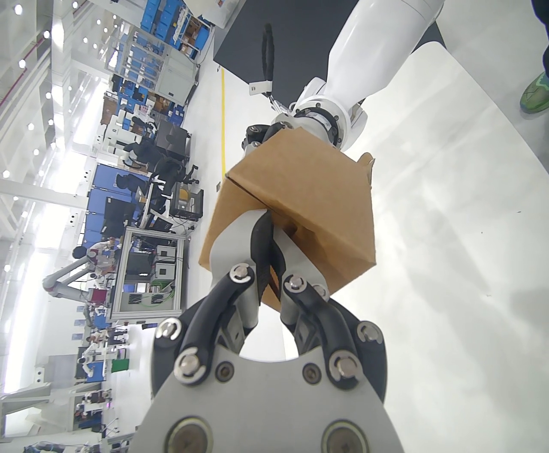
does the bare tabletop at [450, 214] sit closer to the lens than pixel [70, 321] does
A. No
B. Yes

B

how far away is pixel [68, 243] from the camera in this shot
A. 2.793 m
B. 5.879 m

B

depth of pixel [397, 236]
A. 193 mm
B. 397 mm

B

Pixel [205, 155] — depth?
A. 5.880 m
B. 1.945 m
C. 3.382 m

C

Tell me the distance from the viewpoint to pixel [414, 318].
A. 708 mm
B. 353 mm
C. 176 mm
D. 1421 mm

B

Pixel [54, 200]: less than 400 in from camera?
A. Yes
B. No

A

